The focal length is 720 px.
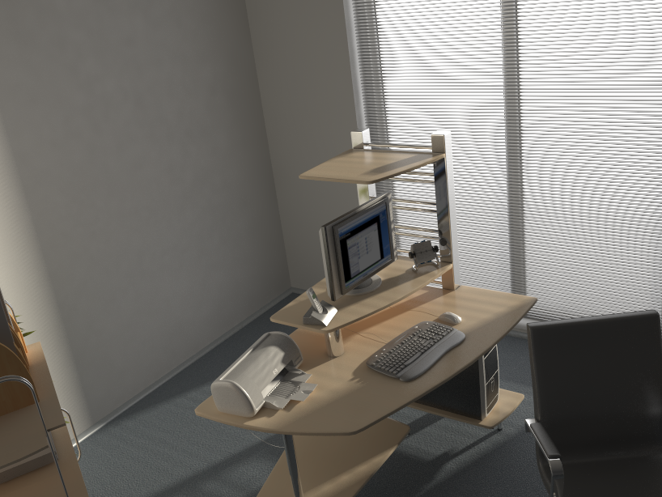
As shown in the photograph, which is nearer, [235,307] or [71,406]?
[71,406]

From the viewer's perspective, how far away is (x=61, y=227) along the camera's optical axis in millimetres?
3930

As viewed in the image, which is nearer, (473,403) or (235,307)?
(473,403)

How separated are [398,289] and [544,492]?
1.16 m

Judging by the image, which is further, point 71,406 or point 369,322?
point 71,406

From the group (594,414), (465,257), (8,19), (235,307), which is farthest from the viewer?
(235,307)

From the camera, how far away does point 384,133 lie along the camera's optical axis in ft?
15.9

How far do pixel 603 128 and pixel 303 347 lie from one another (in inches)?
80.0

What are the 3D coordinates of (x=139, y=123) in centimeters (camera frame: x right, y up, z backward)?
(-114, 75, -427)

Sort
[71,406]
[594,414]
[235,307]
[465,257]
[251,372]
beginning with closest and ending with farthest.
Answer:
1. [594,414]
2. [251,372]
3. [71,406]
4. [465,257]
5. [235,307]

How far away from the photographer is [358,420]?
2.82 m

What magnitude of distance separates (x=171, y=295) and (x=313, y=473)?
1844 mm

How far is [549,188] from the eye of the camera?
421 cm

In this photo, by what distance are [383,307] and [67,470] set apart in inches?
64.3

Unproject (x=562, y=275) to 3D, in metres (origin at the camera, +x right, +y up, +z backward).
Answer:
(1.41, -0.17, -4.38)

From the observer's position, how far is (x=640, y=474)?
8.78 ft

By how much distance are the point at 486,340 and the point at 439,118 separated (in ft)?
5.61

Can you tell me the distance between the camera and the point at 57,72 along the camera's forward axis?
3786 millimetres

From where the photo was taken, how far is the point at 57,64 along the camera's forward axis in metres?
3.79

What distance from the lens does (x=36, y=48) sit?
3676 mm

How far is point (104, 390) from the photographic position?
14.1ft

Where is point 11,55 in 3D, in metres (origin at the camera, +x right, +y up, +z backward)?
(-1.59, 0.96, -3.57)

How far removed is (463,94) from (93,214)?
2327 mm
